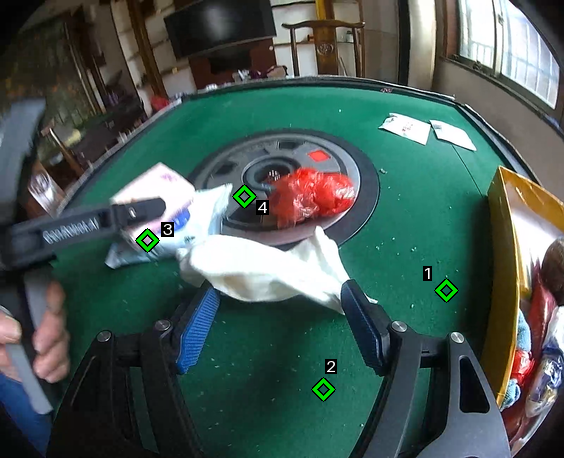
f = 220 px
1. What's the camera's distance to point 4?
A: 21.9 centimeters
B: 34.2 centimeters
A
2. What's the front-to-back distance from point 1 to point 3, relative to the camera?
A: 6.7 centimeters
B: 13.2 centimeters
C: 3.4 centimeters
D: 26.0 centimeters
C
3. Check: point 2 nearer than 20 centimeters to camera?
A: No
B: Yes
B
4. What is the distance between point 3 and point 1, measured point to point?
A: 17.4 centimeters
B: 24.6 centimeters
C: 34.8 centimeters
B
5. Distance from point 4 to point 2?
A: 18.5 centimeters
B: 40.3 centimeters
A
